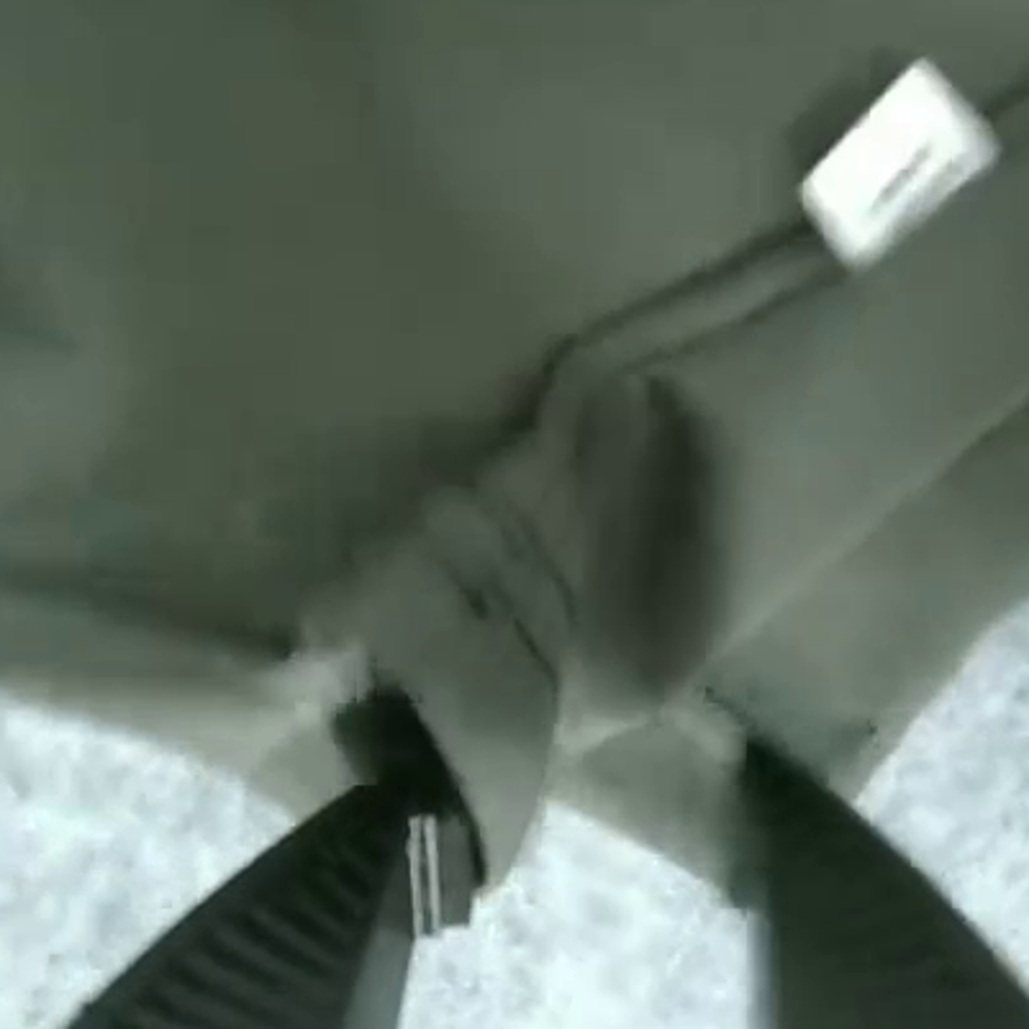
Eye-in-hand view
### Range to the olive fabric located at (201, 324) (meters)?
0.108 m

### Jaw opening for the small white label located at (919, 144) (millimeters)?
11 mm

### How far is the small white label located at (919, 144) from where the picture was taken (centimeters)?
11.5 cm

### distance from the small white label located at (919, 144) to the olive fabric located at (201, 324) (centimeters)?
7.2 cm

